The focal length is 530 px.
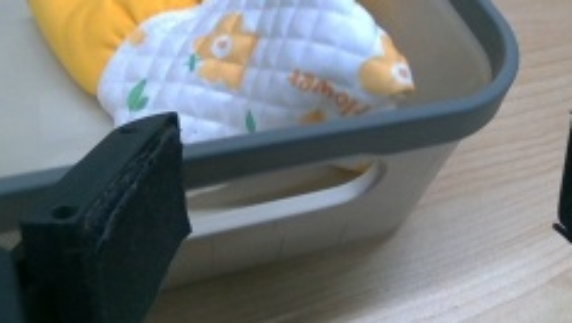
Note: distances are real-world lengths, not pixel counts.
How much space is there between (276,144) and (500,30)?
0.296 feet

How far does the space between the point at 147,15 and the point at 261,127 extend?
8.0cm

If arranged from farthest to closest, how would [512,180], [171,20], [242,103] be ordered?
1. [512,180]
2. [171,20]
3. [242,103]

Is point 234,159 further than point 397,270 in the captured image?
No

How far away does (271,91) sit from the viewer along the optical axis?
0.184 m

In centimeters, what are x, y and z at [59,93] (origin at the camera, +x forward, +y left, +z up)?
(24.5, 10.3, 3.2)

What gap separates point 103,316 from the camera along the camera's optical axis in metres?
0.070

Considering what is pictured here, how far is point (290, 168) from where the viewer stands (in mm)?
137

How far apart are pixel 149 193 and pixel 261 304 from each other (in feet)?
0.410

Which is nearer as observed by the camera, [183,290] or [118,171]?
[118,171]

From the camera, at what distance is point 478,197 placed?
0.236m

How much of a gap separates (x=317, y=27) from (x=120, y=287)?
12.1 cm

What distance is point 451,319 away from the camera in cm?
20.1

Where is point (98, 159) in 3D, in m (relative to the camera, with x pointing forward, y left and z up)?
(0.081, 0.028, 0.001)

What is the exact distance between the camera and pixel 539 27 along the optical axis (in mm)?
318

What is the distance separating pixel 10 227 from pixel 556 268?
20.2 cm

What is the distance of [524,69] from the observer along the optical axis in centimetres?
29.2

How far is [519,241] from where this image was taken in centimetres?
22.5

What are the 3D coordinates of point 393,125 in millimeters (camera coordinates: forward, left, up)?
(137, -28, 10)

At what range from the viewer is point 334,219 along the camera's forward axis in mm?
179

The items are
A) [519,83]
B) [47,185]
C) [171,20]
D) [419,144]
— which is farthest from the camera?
[519,83]

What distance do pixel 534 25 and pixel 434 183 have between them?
154 millimetres

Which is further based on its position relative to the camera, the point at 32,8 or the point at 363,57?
the point at 32,8
